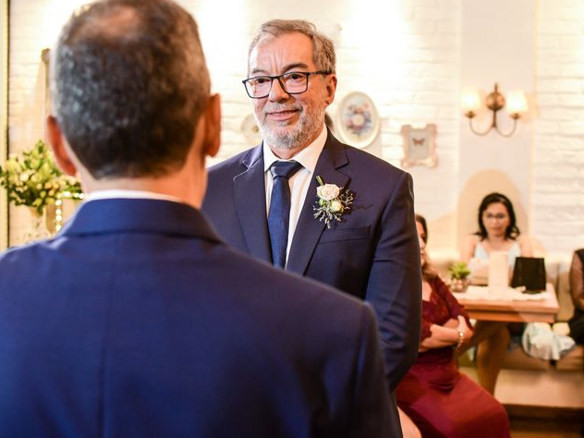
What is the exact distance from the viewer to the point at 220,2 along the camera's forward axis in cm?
695

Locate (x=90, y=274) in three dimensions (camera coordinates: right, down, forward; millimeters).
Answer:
(-196, 54, 801)

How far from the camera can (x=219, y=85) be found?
6.94 metres

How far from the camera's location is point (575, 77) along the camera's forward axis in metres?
6.52

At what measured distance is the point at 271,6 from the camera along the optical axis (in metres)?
6.90

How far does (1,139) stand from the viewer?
283 inches

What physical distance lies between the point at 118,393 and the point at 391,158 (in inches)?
242

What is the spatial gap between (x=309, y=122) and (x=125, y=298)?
4.08ft

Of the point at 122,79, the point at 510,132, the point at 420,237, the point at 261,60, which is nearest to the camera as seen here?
the point at 122,79

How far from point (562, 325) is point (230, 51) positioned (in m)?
3.43

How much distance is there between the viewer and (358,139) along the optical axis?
6.82 metres

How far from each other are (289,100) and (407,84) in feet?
16.1

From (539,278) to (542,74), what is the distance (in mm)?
1972

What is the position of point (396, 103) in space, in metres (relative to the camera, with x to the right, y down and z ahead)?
(0.86, -0.95, 6.75)

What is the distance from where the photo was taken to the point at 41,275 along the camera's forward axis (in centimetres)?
82

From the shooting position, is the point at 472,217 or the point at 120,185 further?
the point at 472,217

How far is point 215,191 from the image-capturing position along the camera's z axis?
2.01m

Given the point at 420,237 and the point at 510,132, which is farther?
the point at 510,132

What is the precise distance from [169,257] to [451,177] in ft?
20.1

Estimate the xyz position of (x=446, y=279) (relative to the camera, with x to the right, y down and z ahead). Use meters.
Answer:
(1.04, 0.40, 5.52)

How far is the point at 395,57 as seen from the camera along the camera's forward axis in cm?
673

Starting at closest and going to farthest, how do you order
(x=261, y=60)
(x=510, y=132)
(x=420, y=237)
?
(x=261, y=60)
(x=420, y=237)
(x=510, y=132)

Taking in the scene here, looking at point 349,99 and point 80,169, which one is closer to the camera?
point 80,169
